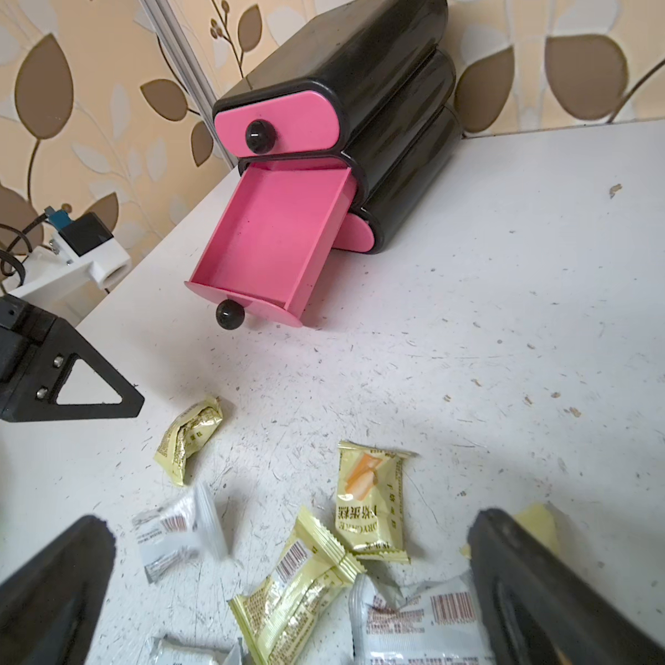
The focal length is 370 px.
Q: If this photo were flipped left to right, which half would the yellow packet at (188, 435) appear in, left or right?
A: right
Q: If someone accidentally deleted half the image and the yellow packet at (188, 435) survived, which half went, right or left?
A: right
